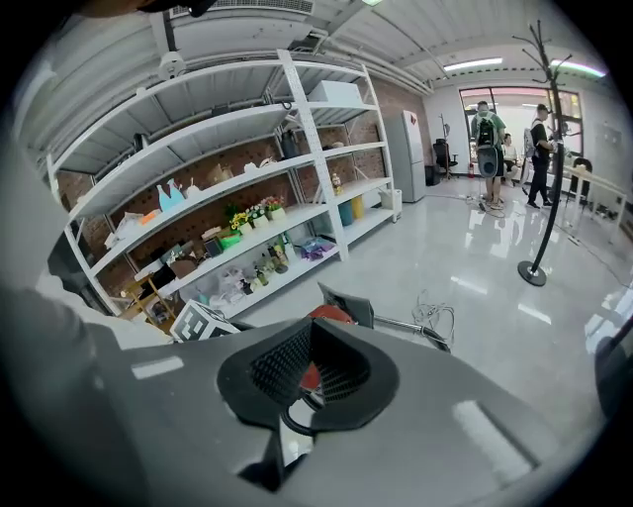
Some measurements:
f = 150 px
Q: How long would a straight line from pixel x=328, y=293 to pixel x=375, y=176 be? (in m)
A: Roughly 2.42 meters.
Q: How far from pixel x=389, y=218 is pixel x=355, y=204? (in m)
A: 0.67 meters or so.
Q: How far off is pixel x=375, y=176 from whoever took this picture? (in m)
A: Pixel x=375, y=176 sits about 2.30 meters away.
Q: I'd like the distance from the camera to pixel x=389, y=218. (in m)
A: 2.00 meters, roughly.
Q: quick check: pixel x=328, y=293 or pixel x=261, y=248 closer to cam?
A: Closer: pixel x=328, y=293
